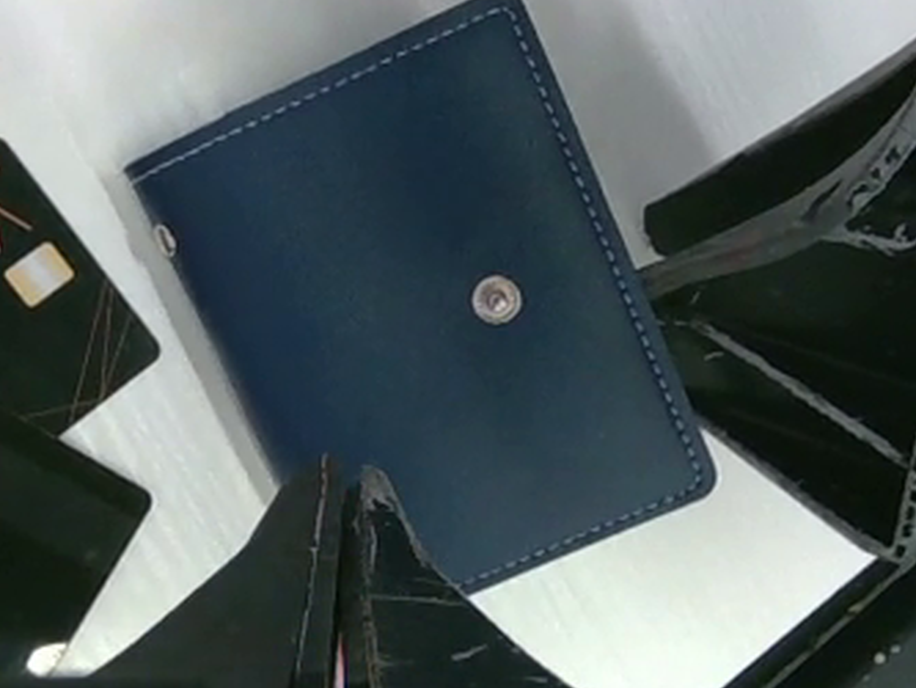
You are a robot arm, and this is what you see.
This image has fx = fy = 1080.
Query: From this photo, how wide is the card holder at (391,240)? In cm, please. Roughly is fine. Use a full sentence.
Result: The estimated width of the card holder at (391,240) is 8 cm.
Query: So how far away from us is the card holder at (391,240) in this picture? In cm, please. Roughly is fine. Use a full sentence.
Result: Along the camera's viewing axis, the card holder at (391,240) is 20 cm out.
